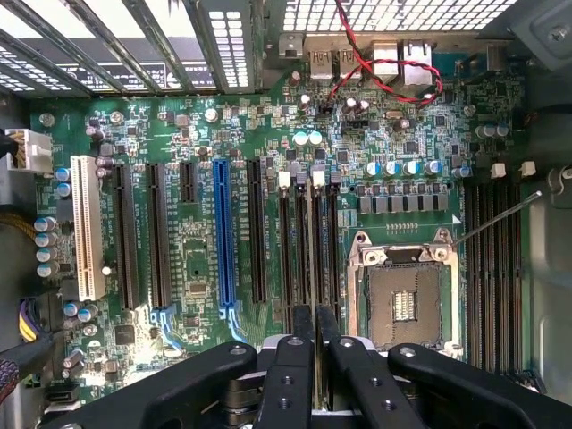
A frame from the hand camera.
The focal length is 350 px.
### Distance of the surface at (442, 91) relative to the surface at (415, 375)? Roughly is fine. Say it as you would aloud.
eight inches

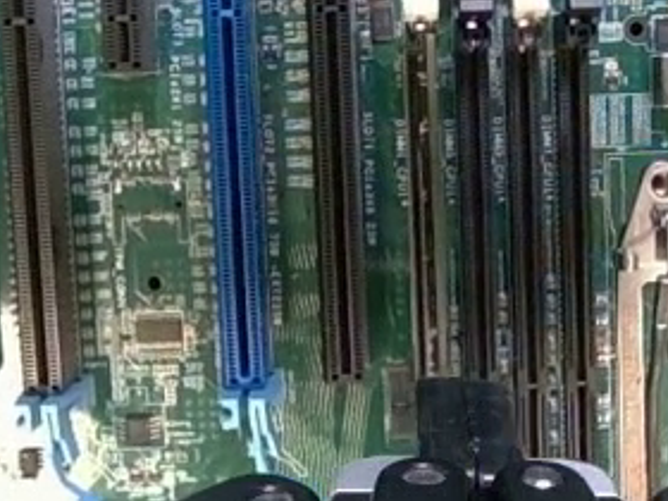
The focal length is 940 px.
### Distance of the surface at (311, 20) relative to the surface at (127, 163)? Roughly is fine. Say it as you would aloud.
two inches

